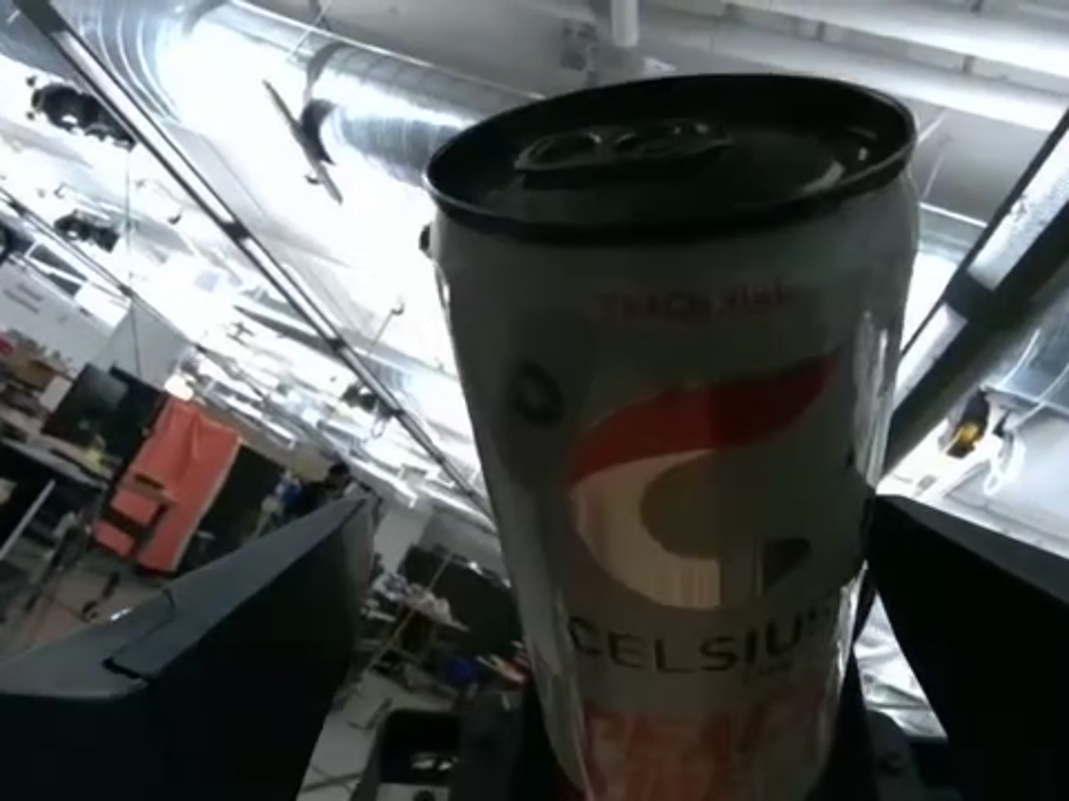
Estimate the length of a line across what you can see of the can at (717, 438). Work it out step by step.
Real size ≈ 5.2 cm
Edge pixels: (477, 438), (883, 438)
Size in the image = 883 - 477 = 406 px
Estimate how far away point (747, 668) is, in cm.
9.5
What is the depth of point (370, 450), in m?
5.588
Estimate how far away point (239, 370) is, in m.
5.403
